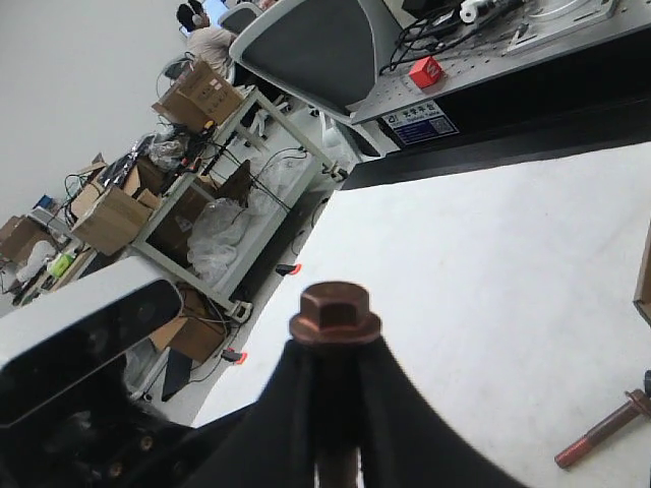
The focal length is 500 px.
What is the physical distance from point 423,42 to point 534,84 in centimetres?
28.0

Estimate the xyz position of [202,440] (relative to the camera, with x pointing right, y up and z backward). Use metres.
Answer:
(-0.059, -0.102, -0.235)

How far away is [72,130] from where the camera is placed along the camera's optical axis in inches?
112.81

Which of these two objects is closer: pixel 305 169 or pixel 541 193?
pixel 541 193

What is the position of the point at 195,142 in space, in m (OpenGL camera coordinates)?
(-0.523, 0.312, -1.965)

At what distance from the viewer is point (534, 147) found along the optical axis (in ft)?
1.833

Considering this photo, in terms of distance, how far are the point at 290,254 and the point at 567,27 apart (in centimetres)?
160.0

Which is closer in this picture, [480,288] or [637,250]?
[637,250]

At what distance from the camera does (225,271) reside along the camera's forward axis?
80.54 inches

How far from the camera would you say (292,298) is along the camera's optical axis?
71.2 centimetres

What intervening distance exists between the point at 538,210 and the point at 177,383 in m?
1.938

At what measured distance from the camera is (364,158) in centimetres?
138.7

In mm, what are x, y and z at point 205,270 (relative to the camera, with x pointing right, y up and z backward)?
(-504, -199, -2046)

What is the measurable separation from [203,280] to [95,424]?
187.1cm

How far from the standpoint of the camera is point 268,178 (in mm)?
2258

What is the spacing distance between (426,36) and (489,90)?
0.219 meters

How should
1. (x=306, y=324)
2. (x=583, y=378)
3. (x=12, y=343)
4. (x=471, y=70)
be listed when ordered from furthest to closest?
(x=471, y=70) → (x=583, y=378) → (x=12, y=343) → (x=306, y=324)

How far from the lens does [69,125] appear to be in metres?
2.855

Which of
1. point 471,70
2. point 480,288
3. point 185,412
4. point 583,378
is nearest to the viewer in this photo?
point 583,378

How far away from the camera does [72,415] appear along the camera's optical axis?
19.3 centimetres

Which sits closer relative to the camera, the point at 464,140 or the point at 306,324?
the point at 306,324

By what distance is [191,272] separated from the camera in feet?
6.645

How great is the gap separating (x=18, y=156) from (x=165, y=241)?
4.503ft
